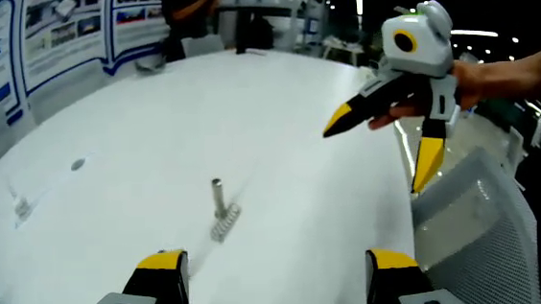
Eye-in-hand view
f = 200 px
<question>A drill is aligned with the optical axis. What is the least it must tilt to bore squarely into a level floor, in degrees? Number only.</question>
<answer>55</answer>
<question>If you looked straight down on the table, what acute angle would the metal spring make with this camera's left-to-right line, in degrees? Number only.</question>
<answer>69</answer>
